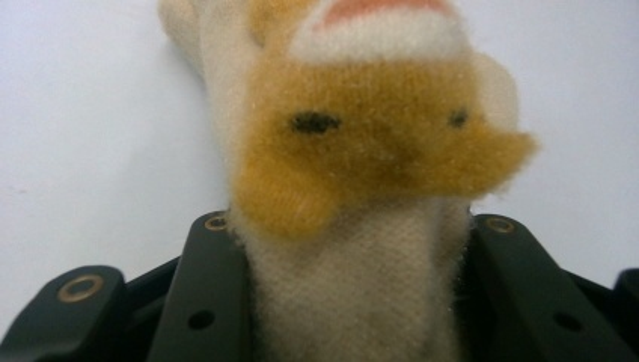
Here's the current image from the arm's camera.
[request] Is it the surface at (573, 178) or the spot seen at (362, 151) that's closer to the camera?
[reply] spot seen at (362, 151)
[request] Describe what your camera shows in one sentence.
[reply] A soft, fuzzy cream and golden-tan fabric item with two dark spots like eyes sits between the dark jaws of a gripper, above a plain pale surface.
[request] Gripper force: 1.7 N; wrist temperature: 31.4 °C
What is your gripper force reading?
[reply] My gripper force reading is 1.7 N.
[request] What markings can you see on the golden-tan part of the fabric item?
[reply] It has two small dark spots that look like eyes.
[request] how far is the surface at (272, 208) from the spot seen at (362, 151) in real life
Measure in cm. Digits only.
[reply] 1.9
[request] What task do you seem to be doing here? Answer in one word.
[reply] Grasping
